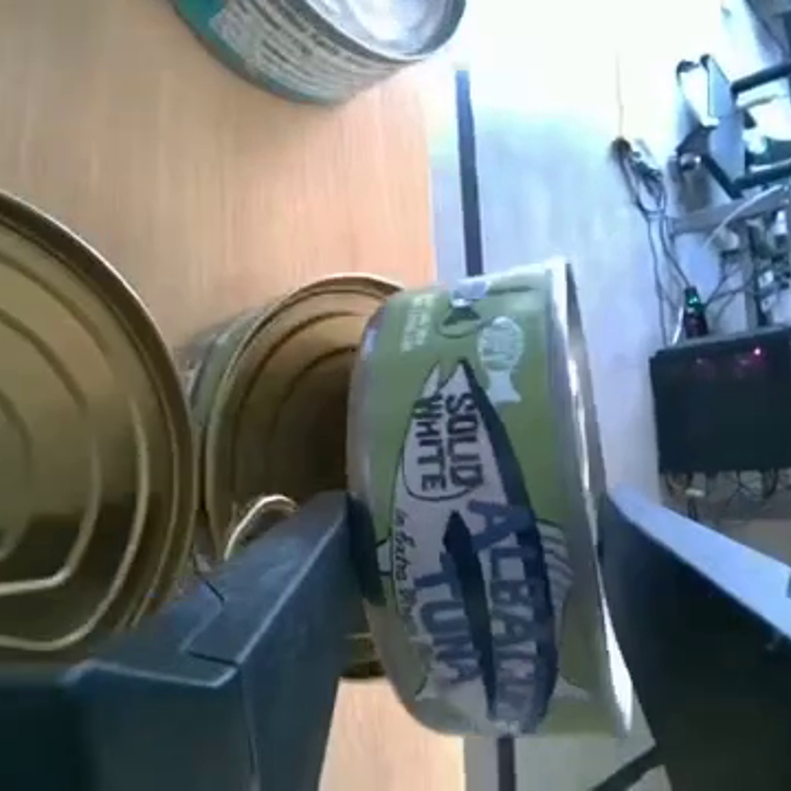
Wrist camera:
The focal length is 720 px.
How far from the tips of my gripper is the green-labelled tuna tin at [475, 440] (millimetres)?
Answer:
17 mm
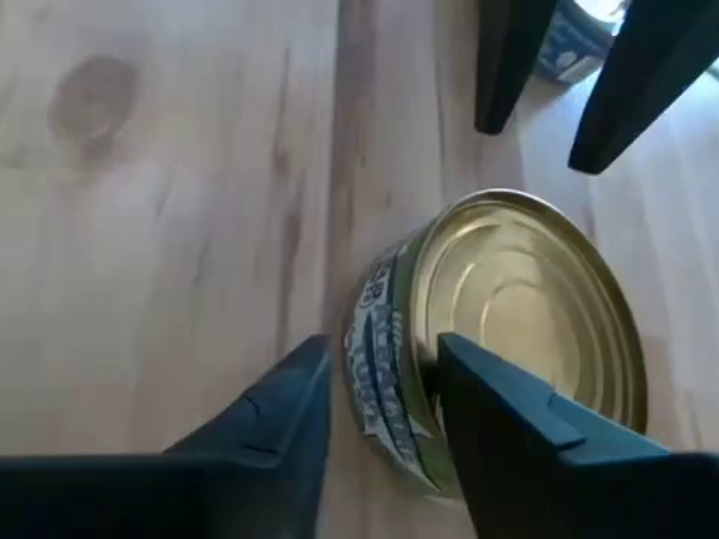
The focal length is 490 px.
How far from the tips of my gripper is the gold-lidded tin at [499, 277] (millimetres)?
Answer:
32 mm
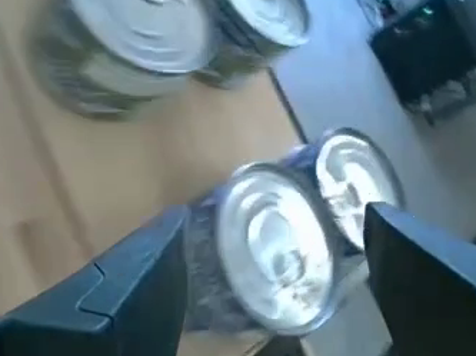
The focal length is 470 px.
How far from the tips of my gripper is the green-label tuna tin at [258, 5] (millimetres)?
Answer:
218 mm
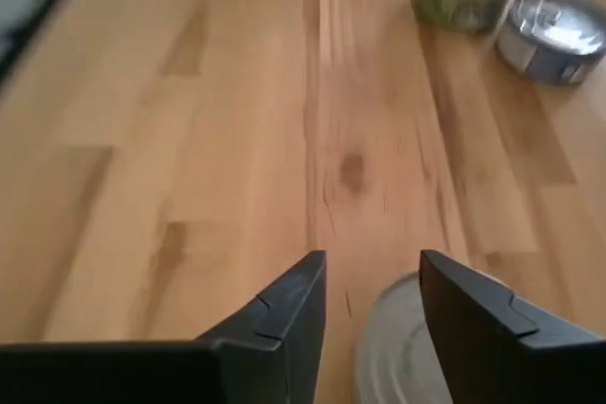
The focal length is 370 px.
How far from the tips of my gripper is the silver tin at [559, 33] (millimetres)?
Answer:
279 mm
